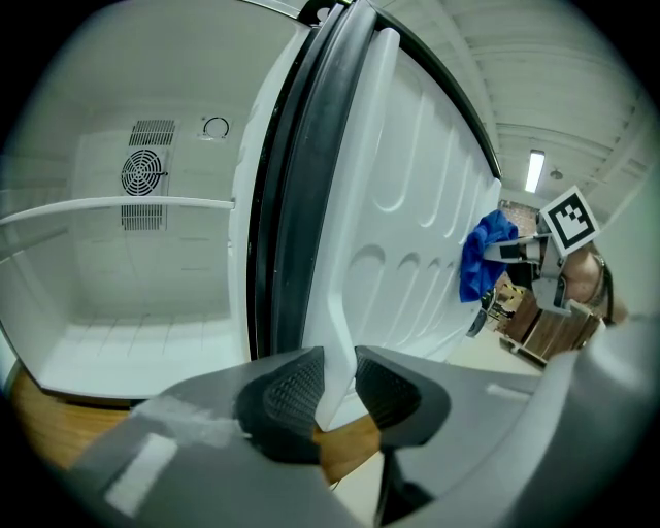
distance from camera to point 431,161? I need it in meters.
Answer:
Maybe 0.132 m.
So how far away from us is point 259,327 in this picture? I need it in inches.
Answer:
Its depth is about 4.4 in.
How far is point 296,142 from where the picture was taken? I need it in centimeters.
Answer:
Around 6.8 cm.
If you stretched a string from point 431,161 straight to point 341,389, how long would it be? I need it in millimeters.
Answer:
It comes to 231 mm.
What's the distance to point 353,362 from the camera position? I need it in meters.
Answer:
The camera is 0.099 m from point 353,362.
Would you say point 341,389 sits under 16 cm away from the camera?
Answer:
yep
